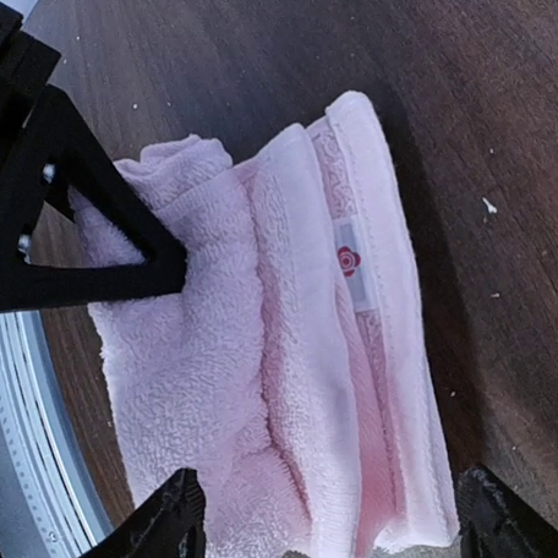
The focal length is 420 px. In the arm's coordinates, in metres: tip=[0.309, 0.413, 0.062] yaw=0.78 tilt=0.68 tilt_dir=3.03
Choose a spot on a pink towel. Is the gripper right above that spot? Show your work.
Pink towel: pixel (275, 378)
Going straight down, the gripper lands at: (364, 464)
Gap right in the image: about -0.031 m
Gap up in the image: about 0.024 m
Image right, in the arm's axes = (cos(yaw), sin(yaw)) = (cos(0.78), sin(0.78)) = (0.711, 0.703)
Image up, in the arm's axes = (-sin(yaw), cos(yaw)) = (-0.703, 0.711)
Move = gap right * image right + gap up * image up = -0.031 * (0.711, 0.703) + 0.024 * (-0.703, 0.711) = (-0.039, -0.005) m
Goal = tip + move = (0.309, 0.413) + (-0.039, -0.005) = (0.270, 0.408) m
Length of the move = sqrt((-0.039)^2 + (-0.005)^2) = 0.039 m
Lined up (within 0.02 m)? 0.039 >= 0.02, so no
